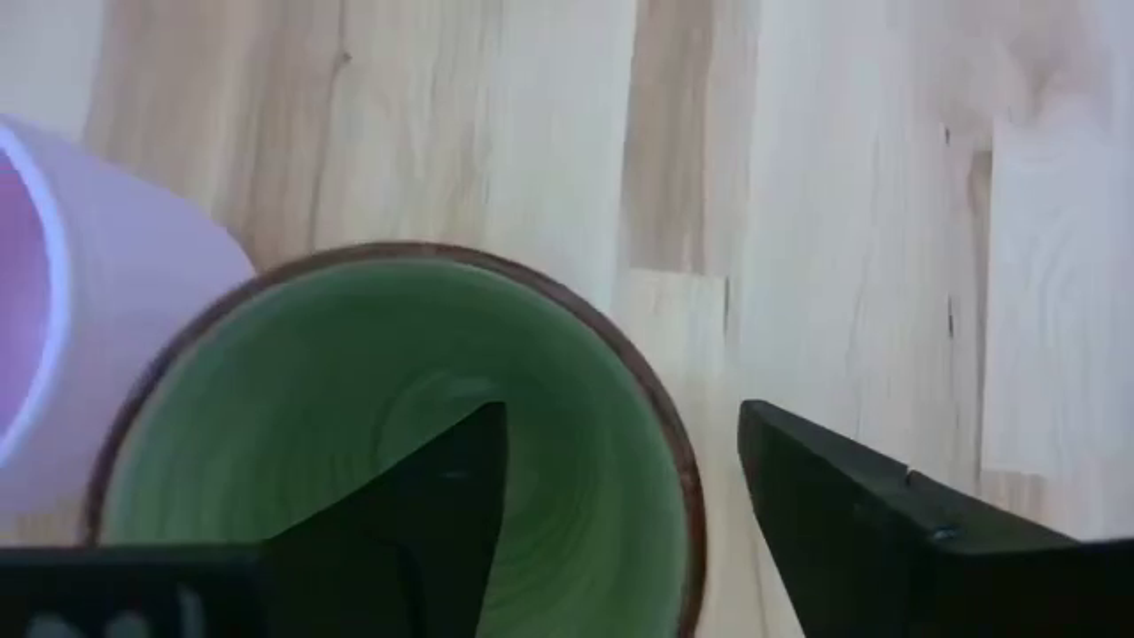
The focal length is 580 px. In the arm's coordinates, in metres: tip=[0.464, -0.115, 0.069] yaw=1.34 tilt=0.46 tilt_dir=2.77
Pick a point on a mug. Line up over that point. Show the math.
Mug: at (119, 263)
Where the gripper would land: (583, 403)
Gap right in the image ≈ -0.094 m
Gap up in the image ≈ 0.029 m
Image right, in the arm's axes = (cos(yaw), sin(yaw)) = (cos(1.34), sin(1.34)) = (0.229, 0.973)
Image up, in the arm's axes = (-sin(yaw), cos(yaw)) = (-0.973, 0.229)
Move = gap right · image right + gap up · image up = -0.094 · (0.229, 0.973) + 0.029 · (-0.973, 0.229) = (-0.050, -0.085) m
Goal = tip + move = (0.464, -0.115) + (-0.050, -0.085) = (0.414, -0.200) m
Length of the move = √((-0.050)² + (-0.085)²) = 0.099 m
Lined up to begin with (within 0.02 m)? 0.099 ≥ 0.02, so no
